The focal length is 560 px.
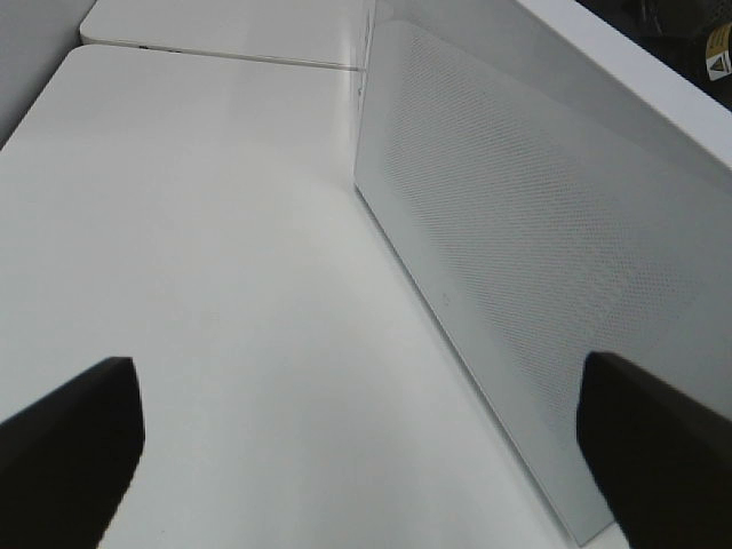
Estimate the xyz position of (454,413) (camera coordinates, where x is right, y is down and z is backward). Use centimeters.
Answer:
(6.3, 11.3, -39.0)

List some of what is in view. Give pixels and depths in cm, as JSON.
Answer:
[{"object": "smooth white worktop", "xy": [206, 230], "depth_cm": 48.2}]

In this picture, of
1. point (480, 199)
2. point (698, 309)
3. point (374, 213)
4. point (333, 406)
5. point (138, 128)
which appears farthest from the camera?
point (138, 128)

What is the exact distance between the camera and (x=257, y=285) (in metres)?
0.448

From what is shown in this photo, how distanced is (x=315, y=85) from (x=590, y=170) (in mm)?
444

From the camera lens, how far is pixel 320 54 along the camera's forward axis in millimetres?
684

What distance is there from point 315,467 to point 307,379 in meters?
0.062

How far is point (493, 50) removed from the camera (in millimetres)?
296

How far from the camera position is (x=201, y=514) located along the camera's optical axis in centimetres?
33.4

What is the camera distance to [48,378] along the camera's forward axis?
38.2cm

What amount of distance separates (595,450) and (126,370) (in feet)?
0.313

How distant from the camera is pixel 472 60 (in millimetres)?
315

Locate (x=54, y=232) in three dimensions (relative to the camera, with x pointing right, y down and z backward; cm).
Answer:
(-25.2, -1.4, -46.4)

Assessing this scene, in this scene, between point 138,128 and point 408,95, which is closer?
point 408,95

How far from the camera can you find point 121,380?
11.0 cm

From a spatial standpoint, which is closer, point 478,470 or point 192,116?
point 478,470

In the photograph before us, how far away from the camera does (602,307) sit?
270 mm

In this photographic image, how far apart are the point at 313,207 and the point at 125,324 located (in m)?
0.186
